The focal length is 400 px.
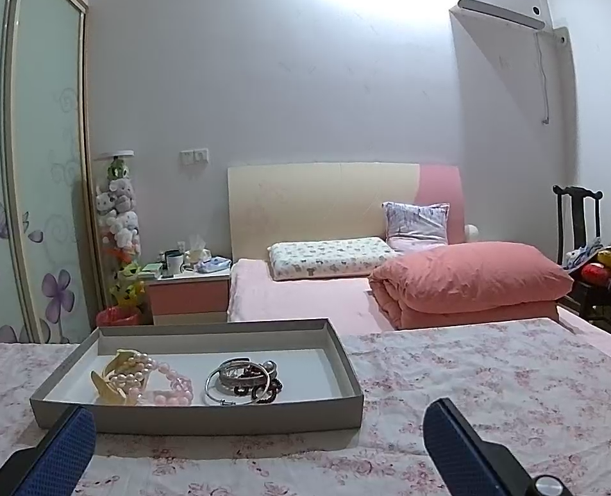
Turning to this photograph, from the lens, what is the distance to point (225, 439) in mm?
314

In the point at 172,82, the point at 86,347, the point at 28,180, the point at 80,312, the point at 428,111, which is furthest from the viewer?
the point at 428,111

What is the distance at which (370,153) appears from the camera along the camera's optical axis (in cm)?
237.6

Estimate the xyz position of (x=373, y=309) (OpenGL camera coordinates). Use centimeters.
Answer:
(27.0, -23.6, -153.5)

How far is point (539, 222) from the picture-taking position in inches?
102.59

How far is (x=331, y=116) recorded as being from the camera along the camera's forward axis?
2314 mm

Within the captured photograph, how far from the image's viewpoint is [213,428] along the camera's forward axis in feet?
1.033

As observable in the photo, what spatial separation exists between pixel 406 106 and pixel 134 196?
177.5 cm

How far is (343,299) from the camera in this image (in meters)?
1.647

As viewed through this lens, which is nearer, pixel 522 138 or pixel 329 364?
pixel 329 364

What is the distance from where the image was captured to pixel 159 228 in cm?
227.1

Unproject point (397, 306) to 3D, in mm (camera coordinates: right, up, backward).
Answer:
(339, -209, -1419)

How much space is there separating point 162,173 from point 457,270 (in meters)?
1.739

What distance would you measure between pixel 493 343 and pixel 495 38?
2.772 m

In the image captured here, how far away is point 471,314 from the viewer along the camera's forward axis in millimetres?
1232

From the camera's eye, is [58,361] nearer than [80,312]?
Yes

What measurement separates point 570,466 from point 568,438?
44 millimetres
